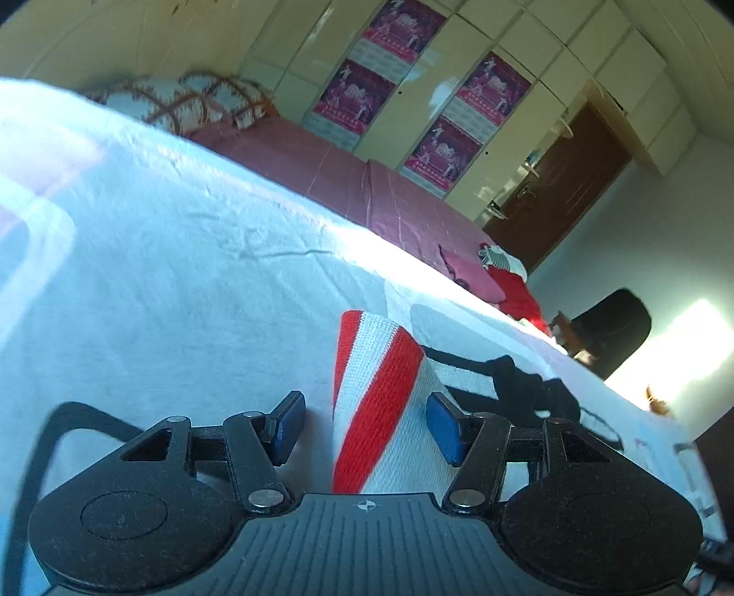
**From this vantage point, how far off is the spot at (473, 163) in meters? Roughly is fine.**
roughly 2.3 m

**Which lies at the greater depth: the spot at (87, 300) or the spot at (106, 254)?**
the spot at (106, 254)

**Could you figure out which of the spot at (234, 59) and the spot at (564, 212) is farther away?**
the spot at (564, 212)

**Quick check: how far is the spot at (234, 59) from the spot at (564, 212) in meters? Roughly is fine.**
roughly 3.2 m

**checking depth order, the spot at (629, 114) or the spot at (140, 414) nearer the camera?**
the spot at (140, 414)

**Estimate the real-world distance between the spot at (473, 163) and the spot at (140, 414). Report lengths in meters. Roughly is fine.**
roughly 2.6 m

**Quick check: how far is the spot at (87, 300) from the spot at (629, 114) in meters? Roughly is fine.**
roughly 3.3 m

